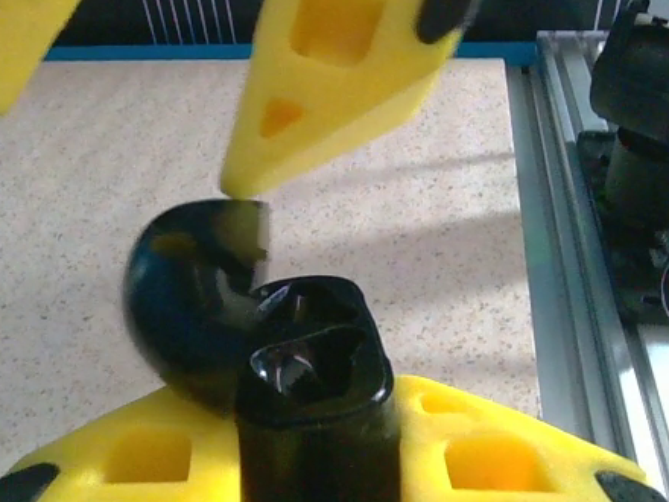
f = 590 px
Prompt: Considering only the image's vertical axis, to reach the black round plastic charging case at pixel (230, 318), which way does the open black case at pixel (303, 431) need to move?
Response: up

Prompt: Is the black round plastic charging case at pixel (230, 318) thinner than 1.1 inches in width? Reply YES or NO.
Response: YES.

